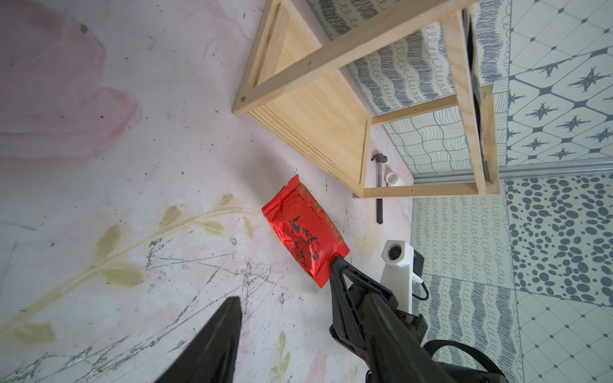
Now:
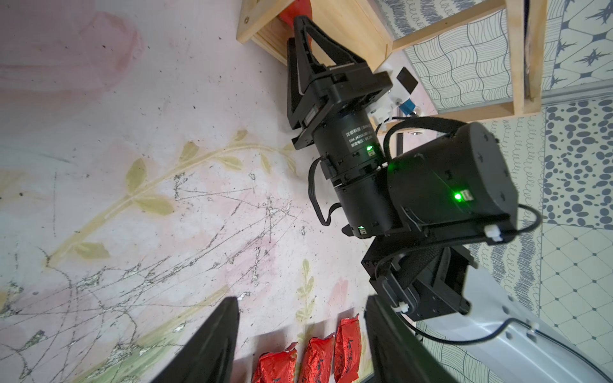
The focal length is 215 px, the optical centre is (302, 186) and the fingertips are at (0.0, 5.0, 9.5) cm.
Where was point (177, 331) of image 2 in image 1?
out of view
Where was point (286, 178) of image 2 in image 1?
[268, 242]
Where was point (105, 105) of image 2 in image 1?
[90, 171]
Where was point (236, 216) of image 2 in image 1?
[211, 284]
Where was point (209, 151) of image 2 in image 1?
[191, 215]
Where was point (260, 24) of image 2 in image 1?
[256, 103]
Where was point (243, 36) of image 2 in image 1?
[239, 110]
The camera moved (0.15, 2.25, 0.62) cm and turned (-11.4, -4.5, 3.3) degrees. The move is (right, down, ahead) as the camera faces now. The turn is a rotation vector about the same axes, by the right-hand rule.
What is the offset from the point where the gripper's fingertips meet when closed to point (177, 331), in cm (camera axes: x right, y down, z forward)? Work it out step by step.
In image 1: out of view, so can't triangulate
Depth ≈ 20.0 cm
Right of the camera ≈ -11.6 cm
Down from the camera ≈ 12.7 cm
Offset = (right, down, depth) - fingertips = (-11.6, 12.7, 20.0) - (0.0, 5.0, 9.5) = (-11.6, 7.7, 10.5) cm
Between the fingers? no
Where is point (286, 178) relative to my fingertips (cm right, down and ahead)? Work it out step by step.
In image 1: (268, 242)
Lens distortion: small, but non-square pixels can throw off triangulation
Depth ≈ 28.5 cm
Right of the camera = (x - centre x) × depth / focal length = (286 - 302) × 28.5 / 215 = -2.1 cm
Down from the camera = (y - centre y) × depth / focal length = (178 - 186) × 28.5 / 215 = -1.1 cm
Offset = (right, down, depth) - fingertips = (-2.1, -1.1, 28.5) - (0.0, 5.0, 9.5) = (-2.1, -6.1, 19.0) cm
Between the fingers? no
